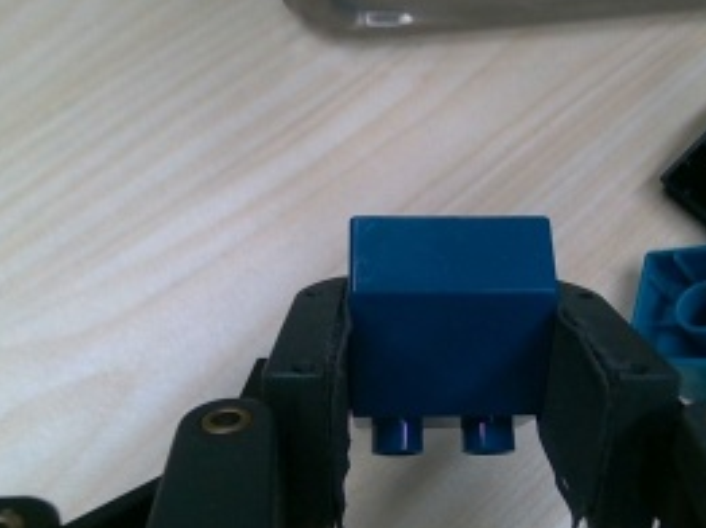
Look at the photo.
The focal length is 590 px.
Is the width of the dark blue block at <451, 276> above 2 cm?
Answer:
yes
